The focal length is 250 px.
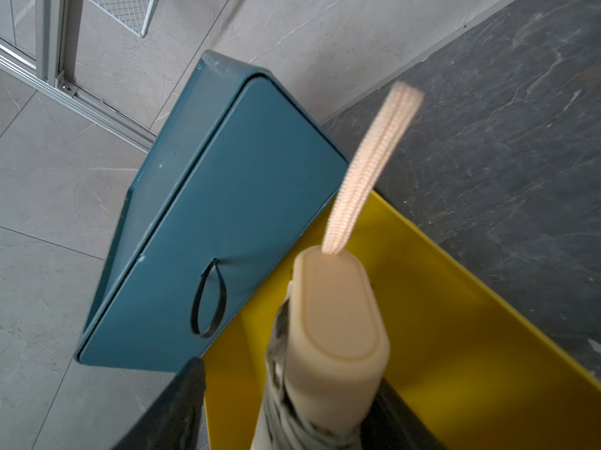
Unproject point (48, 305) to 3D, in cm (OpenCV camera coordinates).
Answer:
(-46.4, 13.8, 42.8)

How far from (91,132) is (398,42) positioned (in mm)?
632

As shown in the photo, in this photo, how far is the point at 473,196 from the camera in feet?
0.81

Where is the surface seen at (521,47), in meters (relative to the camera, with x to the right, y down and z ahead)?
(0.221, -0.166, 0.272)

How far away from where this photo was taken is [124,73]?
0.47 metres

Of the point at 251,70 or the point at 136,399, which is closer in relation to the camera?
the point at 251,70

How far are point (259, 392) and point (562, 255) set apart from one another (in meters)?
0.25

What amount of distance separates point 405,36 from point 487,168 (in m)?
0.24

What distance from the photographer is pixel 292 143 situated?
0.12m

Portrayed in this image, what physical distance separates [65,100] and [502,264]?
77.2cm

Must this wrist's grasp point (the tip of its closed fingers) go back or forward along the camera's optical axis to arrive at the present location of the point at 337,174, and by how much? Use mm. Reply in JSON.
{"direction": "forward", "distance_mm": 50}

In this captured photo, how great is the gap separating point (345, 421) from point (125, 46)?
1.962ft

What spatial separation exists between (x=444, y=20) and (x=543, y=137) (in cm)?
22.4

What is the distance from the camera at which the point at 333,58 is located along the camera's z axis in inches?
16.09

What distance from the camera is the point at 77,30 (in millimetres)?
411

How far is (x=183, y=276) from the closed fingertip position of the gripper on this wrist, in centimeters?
8.0

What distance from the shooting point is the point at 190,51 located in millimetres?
425

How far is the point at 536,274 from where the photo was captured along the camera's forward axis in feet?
0.65

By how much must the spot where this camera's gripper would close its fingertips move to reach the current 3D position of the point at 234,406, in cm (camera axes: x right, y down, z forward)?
(-4.5, 8.0, 9.7)

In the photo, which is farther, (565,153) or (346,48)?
(346,48)

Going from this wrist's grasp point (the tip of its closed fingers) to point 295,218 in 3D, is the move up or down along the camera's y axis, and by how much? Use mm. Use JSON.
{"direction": "up", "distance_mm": 55}

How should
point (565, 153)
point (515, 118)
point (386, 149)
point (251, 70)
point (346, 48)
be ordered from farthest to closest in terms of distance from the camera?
point (346, 48), point (515, 118), point (565, 153), point (251, 70), point (386, 149)

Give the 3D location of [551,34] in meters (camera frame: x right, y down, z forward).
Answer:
(0.235, -0.168, 0.258)

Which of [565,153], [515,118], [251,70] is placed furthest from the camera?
[515,118]

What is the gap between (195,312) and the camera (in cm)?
13.7

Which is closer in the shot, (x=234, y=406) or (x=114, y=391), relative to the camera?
(x=234, y=406)

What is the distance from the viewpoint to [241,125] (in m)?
0.11
